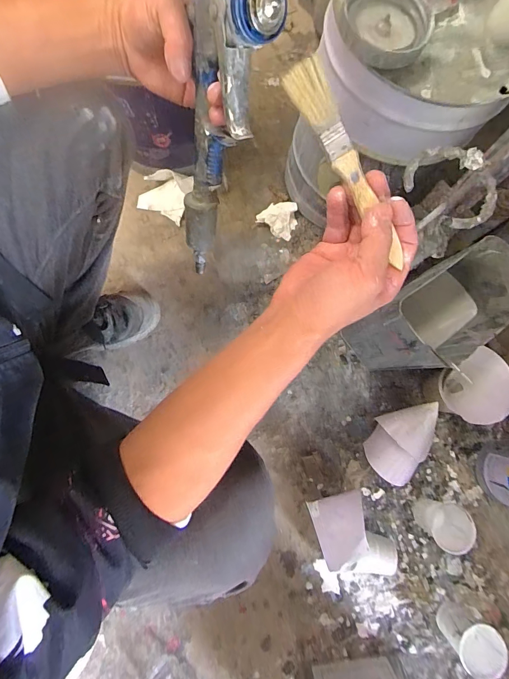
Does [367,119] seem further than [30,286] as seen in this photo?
Yes

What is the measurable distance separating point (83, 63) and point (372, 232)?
29.4 cm

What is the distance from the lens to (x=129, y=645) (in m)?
0.610

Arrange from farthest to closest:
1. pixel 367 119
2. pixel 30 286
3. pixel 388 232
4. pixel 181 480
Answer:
pixel 367 119
pixel 30 286
pixel 181 480
pixel 388 232

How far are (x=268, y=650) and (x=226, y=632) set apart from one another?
0.235 ft

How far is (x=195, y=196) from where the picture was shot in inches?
13.89

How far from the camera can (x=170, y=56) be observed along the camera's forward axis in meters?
0.259

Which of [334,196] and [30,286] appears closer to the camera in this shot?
[334,196]

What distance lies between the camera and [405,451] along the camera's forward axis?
0.569 metres

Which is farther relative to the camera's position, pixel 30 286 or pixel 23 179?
pixel 30 286

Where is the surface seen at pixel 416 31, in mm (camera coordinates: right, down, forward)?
(181, -344, 370)

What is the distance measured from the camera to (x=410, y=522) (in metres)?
0.642

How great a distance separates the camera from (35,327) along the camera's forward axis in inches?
15.80

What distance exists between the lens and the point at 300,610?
621 millimetres

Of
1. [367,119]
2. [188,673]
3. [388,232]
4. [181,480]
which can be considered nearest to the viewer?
[388,232]

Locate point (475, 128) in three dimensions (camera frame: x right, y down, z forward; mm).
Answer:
(276, -266, 425)

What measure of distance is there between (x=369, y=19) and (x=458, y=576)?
0.823 metres

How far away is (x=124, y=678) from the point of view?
1.986ft

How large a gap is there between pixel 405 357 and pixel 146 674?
630 mm

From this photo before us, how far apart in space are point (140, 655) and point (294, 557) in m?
0.285

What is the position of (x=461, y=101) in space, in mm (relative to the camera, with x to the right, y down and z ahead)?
(236, -272, 383)

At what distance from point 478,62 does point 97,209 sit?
0.476 metres

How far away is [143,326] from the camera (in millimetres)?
639
